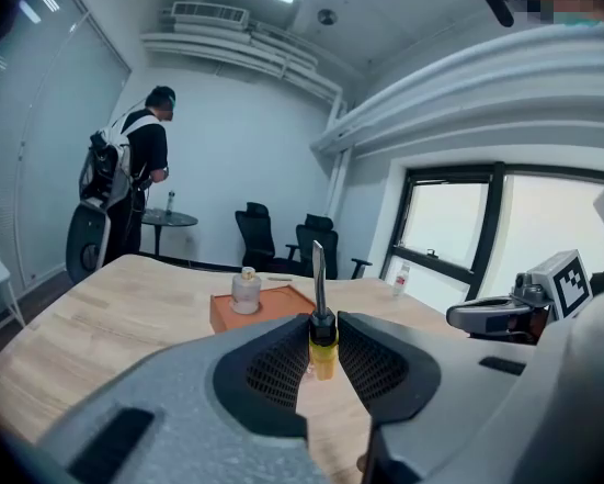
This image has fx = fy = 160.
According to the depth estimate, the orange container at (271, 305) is 16.3 inches from the camera.
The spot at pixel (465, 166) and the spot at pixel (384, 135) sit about 33.7 inches from each other.
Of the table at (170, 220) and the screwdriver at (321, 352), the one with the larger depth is the table.
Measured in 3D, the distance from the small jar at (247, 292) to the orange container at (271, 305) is 3.7 inches.
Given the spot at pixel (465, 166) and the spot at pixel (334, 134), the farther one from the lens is the spot at pixel (334, 134).
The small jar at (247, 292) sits 13.6 inches from the camera.
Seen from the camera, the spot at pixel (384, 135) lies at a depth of 55.4 inches.
